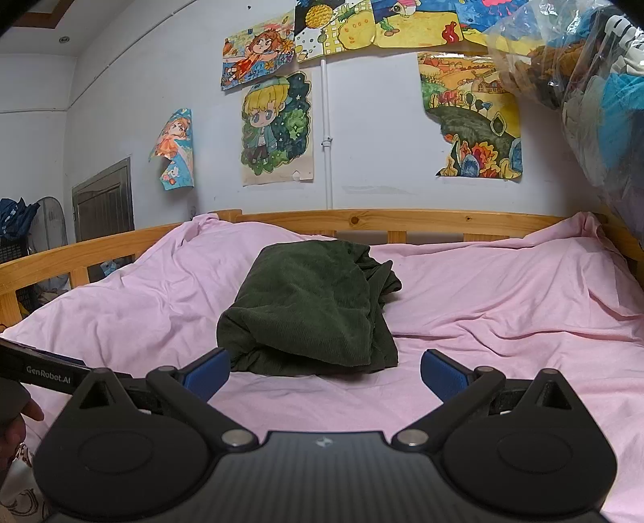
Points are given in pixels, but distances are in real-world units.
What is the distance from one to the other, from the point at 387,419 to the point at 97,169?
2.037 metres

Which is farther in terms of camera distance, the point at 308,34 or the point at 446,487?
the point at 308,34

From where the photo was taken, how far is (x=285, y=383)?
44.5cm

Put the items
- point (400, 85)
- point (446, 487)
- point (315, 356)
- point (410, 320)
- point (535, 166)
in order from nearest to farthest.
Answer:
point (446, 487), point (315, 356), point (410, 320), point (535, 166), point (400, 85)

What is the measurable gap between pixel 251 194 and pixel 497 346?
0.852 metres

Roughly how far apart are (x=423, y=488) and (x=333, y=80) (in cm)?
93.8

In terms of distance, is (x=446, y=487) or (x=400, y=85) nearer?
(x=446, y=487)

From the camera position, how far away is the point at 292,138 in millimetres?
838

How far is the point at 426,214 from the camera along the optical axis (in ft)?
2.275

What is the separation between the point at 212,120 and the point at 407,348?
101.3cm

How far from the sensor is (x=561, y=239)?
518mm

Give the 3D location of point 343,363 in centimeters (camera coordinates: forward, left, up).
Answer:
(43.3, -2.2, -12.4)

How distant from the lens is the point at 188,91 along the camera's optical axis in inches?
37.35

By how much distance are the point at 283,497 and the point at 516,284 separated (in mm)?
554

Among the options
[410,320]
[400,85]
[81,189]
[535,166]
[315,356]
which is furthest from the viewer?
[81,189]

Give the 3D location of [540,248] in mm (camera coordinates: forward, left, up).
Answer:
(527, -459, 70)

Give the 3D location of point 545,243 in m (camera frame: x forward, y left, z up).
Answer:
(0.534, -0.482, 0.082)

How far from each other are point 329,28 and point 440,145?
502mm

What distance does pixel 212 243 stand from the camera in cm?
71.4

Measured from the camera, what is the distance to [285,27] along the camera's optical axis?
0.722 meters

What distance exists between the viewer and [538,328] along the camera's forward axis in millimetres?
358

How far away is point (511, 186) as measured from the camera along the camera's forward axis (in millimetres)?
643

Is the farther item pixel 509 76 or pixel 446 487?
pixel 509 76
